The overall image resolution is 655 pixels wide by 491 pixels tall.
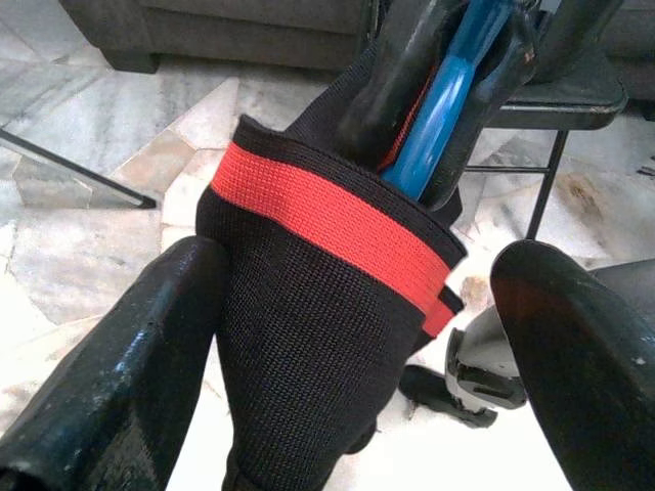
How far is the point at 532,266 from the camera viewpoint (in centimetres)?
8.6

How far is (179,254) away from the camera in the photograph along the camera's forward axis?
0.083m

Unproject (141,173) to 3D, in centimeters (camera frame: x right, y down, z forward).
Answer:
(-43.1, -17.6, 94.6)

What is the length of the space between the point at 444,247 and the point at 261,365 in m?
0.051

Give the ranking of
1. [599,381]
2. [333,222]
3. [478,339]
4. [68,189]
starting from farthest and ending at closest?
[68,189]
[478,339]
[333,222]
[599,381]

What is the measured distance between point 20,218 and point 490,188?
1059 mm

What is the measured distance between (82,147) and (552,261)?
3.650 ft

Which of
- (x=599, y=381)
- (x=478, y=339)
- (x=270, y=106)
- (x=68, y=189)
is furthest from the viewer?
(x=270, y=106)

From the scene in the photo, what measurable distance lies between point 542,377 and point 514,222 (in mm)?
946

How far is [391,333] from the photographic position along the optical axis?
0.095 metres

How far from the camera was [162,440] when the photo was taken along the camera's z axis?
0.219 feet

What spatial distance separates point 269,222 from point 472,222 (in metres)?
0.905

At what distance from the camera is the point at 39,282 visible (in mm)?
815

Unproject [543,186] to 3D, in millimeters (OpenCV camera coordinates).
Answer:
(442, -128, 832)

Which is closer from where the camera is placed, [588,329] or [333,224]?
[588,329]

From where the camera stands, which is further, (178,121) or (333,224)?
(178,121)

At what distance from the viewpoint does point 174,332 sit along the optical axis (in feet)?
0.222

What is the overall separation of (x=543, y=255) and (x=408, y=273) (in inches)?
1.13

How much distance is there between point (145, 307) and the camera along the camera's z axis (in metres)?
0.066

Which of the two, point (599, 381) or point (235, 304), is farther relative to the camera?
point (235, 304)

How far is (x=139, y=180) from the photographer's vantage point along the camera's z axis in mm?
937

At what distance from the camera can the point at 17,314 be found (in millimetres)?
784

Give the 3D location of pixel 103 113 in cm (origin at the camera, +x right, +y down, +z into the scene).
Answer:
(-56.1, -34.2, 101.9)
